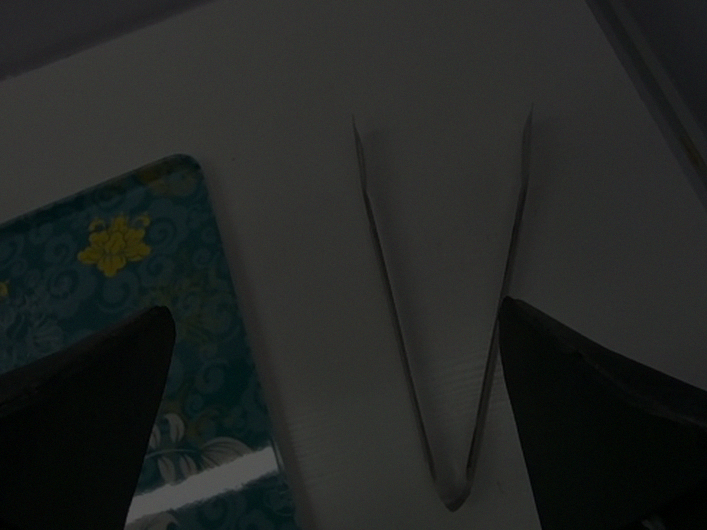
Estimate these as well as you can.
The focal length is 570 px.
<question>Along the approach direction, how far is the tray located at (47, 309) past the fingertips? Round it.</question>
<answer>16 centimeters or so.</answer>
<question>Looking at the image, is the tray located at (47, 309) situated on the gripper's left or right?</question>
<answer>Left, as far as I can tell.</answer>
